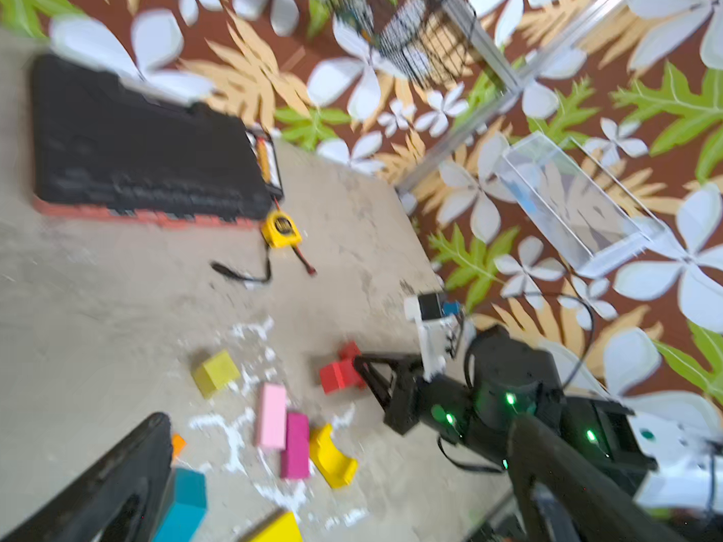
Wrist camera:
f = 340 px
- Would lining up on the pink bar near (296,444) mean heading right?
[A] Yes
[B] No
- B
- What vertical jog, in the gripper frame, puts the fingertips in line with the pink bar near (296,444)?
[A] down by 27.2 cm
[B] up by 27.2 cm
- A
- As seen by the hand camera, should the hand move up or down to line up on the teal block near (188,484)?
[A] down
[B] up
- A
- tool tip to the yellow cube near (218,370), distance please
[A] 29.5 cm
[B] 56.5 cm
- A
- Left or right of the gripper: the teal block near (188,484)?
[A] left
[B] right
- A
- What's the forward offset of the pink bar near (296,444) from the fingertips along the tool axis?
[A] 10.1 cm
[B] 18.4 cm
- B
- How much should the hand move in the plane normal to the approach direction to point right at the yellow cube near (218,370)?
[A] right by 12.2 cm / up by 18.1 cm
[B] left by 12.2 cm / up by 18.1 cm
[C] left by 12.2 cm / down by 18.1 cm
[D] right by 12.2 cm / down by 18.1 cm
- C
